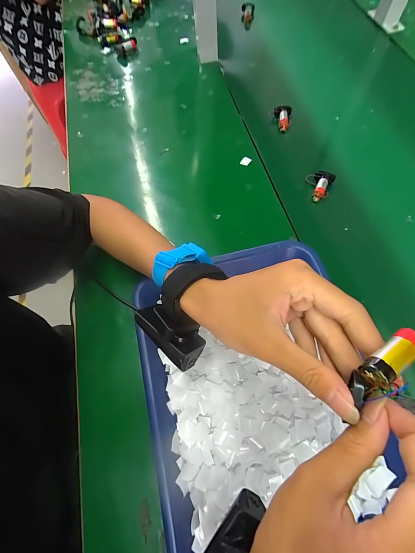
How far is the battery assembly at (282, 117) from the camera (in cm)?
51.1
